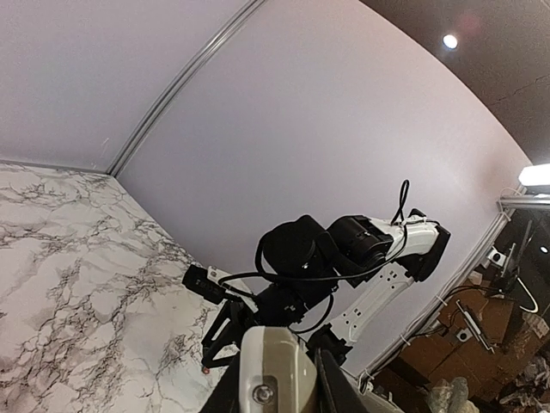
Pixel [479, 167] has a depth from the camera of 728 mm.
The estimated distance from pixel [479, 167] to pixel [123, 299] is 956 mm.
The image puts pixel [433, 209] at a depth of 748 mm.
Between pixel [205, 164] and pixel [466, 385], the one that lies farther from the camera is pixel [466, 385].
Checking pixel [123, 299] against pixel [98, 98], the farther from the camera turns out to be pixel [98, 98].
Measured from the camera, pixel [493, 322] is 1932 mm away.
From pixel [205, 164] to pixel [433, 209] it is 663 mm.
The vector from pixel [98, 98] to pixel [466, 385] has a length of 2495 mm.
